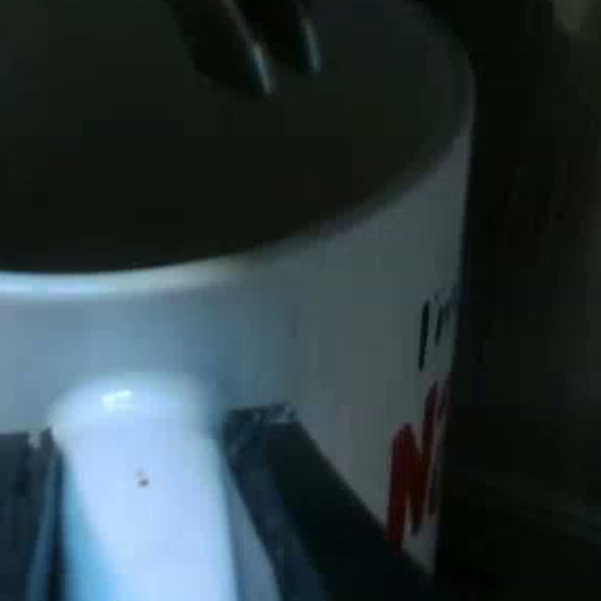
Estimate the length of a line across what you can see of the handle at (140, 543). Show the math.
Actual span ≈ 1.4 cm
Edges: (59, 546), (229, 540)
Span in the image = √((229 − 59)² + (546 − 540)²) = 170 px
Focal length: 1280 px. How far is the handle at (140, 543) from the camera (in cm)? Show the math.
Depth = focal length × actual span / span in the image = 1280 × 1.4 / 170 = 10.5 cm
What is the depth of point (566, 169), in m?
0.179
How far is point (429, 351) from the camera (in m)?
0.151
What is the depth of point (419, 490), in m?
0.164
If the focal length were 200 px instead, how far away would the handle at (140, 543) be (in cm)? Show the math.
Depth = focal length × actual span / span in the image = 200 × 1.4 / 170 = 1.6 cm
